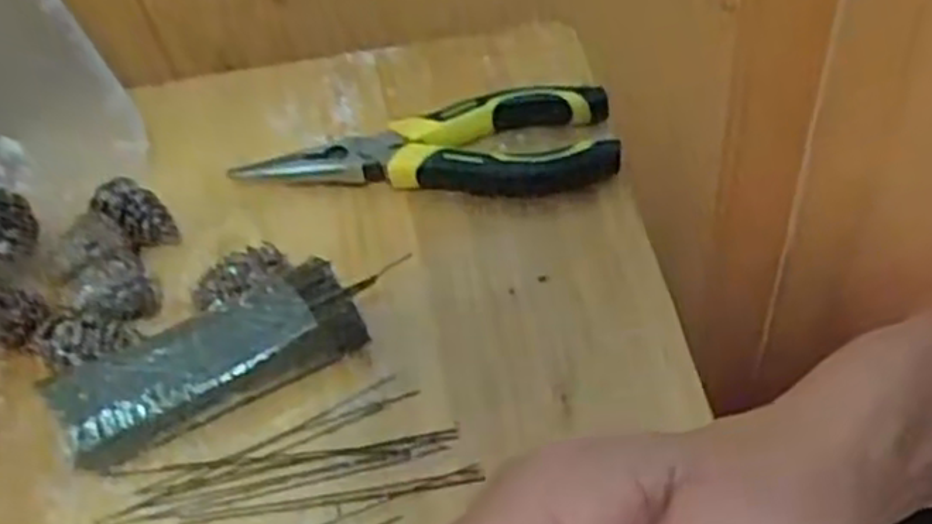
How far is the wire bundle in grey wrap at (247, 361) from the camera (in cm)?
32.5
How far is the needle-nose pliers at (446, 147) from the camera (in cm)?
38.7
